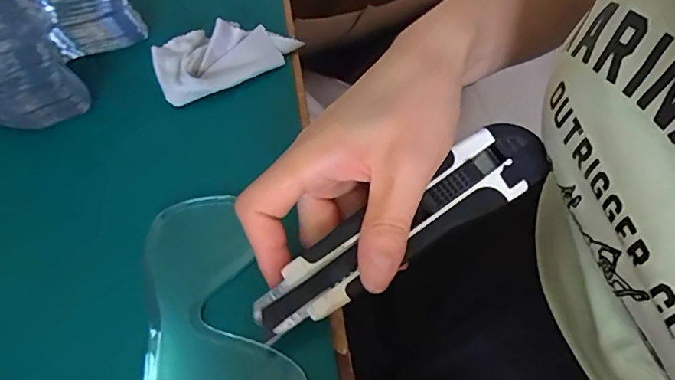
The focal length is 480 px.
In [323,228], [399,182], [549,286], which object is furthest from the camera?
[549,286]

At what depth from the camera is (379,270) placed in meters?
0.208

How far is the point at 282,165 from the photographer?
215 mm

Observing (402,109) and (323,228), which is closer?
(402,109)

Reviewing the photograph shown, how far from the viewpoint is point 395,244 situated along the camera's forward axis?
209mm

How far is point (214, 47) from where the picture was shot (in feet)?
1.076

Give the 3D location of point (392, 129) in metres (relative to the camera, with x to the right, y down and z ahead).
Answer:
(0.024, -0.026, 0.207)

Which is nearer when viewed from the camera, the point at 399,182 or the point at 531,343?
the point at 399,182

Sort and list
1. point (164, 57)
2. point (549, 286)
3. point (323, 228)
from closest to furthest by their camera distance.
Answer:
1. point (323, 228)
2. point (549, 286)
3. point (164, 57)

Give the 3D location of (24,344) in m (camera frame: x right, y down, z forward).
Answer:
(-0.150, 0.074, 0.229)

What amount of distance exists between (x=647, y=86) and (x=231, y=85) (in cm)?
24.4

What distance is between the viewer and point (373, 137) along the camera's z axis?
20.6 centimetres

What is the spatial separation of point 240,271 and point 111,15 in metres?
0.223

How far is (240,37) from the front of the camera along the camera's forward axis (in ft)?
1.118

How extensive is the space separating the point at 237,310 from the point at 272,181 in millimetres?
68

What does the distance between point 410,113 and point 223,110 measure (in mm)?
160

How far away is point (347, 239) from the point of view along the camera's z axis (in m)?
0.219

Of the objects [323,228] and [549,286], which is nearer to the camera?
[323,228]

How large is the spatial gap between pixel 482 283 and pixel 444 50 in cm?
16.8

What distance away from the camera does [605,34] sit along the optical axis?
7.44 inches

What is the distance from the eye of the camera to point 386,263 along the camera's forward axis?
0.208m

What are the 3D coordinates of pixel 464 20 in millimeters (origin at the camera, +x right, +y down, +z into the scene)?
(64, -85, 238)
